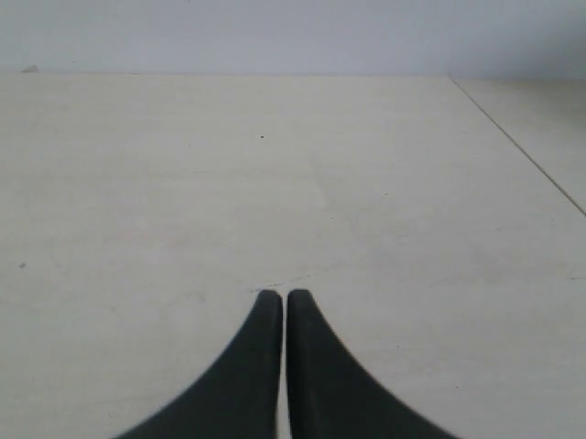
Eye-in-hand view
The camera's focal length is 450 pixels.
Tell me the distance from the viewpoint to the surface at column 112, row 176. (Unit: centimeters) 42.3 cm
Give me the range from the camera to the point at column 293, row 37. (Unit: centimeters) 60.0 cm
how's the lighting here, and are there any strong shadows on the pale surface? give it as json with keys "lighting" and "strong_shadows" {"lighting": "soft and even", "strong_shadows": false}
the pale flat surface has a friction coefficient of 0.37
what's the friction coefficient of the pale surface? it's 0.37
Is distance camera to the surface at column 499, row 62 smaller than 100 cm? yes
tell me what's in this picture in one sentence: a mostly bare, pale flat surface with a few small specks and marks on it, with the dark tips of a gripper poking in from the bottom.
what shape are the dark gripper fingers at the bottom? they're wedge-shaped, getting narrower towards their tips.
